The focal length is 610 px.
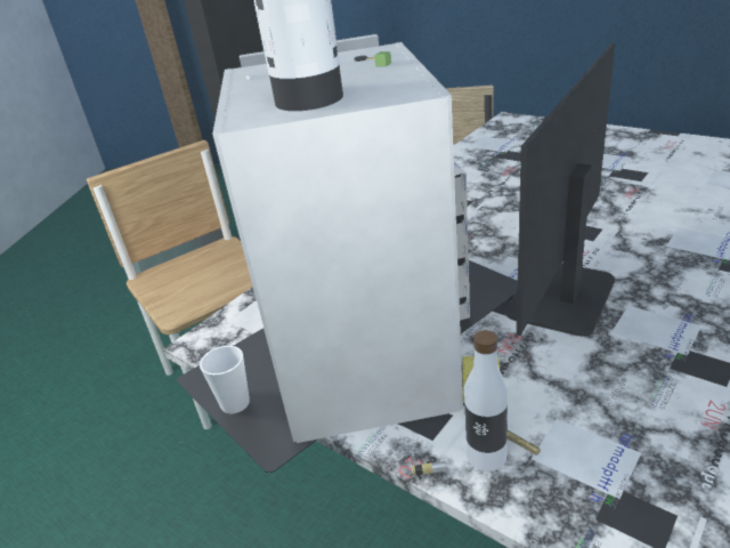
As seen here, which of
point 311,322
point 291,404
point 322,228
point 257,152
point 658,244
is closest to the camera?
point 257,152

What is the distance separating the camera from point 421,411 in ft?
3.239

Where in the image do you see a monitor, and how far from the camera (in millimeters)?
(562, 210), 1071 millimeters

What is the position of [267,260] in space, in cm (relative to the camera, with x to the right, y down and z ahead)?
(-12.8, -1.7, 79.7)

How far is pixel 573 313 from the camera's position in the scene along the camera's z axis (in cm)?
116.5

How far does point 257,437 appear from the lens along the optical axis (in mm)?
1002

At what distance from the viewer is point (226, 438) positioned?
2099mm

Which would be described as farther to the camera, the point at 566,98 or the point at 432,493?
the point at 566,98

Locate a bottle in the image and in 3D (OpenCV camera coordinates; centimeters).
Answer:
(486, 407), at (16.5, 18.1, 82.6)

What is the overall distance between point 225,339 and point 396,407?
1.427 ft

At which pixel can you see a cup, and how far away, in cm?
(228, 381), 100.7 cm

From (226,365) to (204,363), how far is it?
0.151 feet

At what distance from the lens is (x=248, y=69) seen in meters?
0.942

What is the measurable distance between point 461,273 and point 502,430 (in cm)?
35.8

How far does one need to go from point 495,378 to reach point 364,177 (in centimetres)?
32.1

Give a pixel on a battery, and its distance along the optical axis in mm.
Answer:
[429, 468], 899 mm

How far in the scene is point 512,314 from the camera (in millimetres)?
1183

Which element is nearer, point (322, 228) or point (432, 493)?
point (322, 228)

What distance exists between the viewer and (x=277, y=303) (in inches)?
32.84

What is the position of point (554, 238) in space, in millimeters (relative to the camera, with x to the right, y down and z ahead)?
(332, -63, 1060)

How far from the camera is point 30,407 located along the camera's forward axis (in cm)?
235.5
